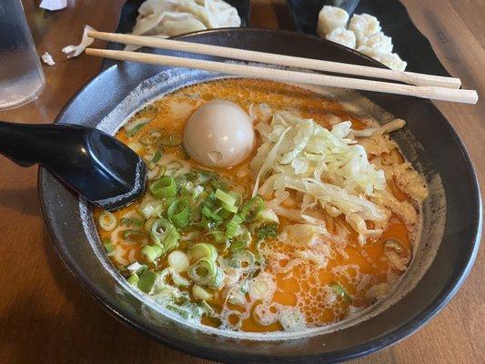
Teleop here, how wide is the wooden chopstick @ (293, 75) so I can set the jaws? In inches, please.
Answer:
0.2 in.
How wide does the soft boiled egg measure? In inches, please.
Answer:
1.6 in.
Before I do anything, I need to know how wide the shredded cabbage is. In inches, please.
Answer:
2.3 in.
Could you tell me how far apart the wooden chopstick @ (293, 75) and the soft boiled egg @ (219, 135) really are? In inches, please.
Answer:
2.1 in.
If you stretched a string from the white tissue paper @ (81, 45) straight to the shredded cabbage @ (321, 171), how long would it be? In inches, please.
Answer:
7.5 in.
